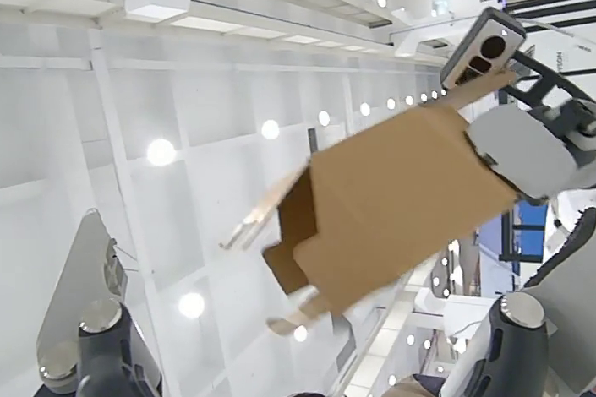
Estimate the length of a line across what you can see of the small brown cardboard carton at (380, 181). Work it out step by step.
Physical span: about 7.5 cm
Edges: (353, 135), (426, 258)
Apparent span = sqrt((426 - 353)^2 + (258 - 135)^2) = 143 px
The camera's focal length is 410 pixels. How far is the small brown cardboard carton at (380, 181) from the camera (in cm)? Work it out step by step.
Distance = focal length * physical span / apparent span = 410 * 7.5 / 143 = 21.5 cm
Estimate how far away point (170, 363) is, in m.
3.62
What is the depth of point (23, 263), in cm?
266.3
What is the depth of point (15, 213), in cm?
263.6
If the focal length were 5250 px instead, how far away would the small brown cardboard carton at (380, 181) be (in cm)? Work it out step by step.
Distance = focal length * physical span / apparent span = 5250 * 7.5 / 143 = 275.3 cm
